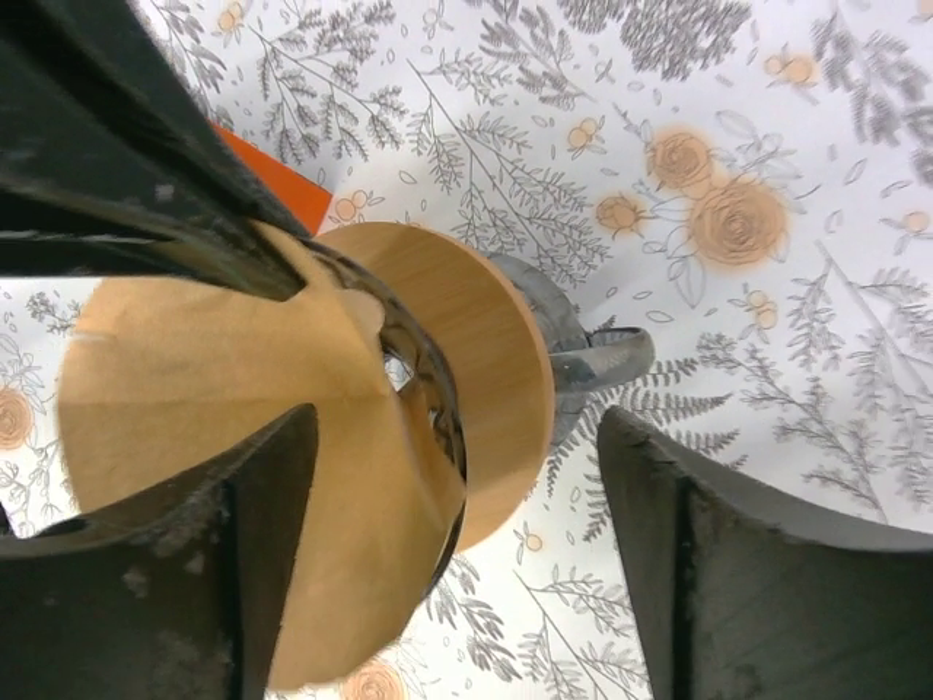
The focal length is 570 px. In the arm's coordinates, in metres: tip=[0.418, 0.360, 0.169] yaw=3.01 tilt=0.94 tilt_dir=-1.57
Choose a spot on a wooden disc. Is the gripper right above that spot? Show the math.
Wooden disc: at (461, 299)
Going straight down, the gripper lands at: (455, 419)
Error right in the picture ≈ -0.003 m
Error up in the picture ≈ 0.035 m
Picture right, in the arm's axes = (cos(yaw), sin(yaw)) = (cos(3.01), sin(3.01)) = (-0.991, 0.131)
Picture up, in the arm's axes = (-sin(yaw), cos(yaw)) = (-0.131, -0.991)
Move = error right × picture right + error up × picture up = -0.003 × (-0.991, 0.131) + 0.035 × (-0.131, -0.991) = (-0.002, -0.035) m
New position = tip + move = (0.418, 0.360) + (-0.002, -0.035) = (0.416, 0.325) m
Distance to move = √((-0.002)² + (-0.035)²) = 0.035 m
Lined up (within 0.02 m)? 0.035 ≥ 0.02, so no
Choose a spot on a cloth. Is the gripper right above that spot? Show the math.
Cloth: at (710, 166)
Going straight down, the gripper lands at: (455, 419)
Error right in the picture ≈ 0.101 m
Error up in the picture ≈ 0.112 m
Picture right, in the arm's axes = (cos(yaw), sin(yaw)) = (cos(3.01), sin(3.01)) = (-0.991, 0.131)
Picture up, in the arm's axes = (-sin(yaw), cos(yaw)) = (-0.131, -0.991)
Move = error right × picture right + error up × picture up = 0.101 × (-0.991, 0.131) + 0.112 × (-0.131, -0.991) = (-0.115, -0.098) m
New position = tip + move = (0.418, 0.360) + (-0.115, -0.098) = (0.303, 0.262) m
Distance to move = √((-0.115)² + (-0.098)²) = 0.151 m
Lined up (within 0.02 m)? 0.151 ≥ 0.02, so no
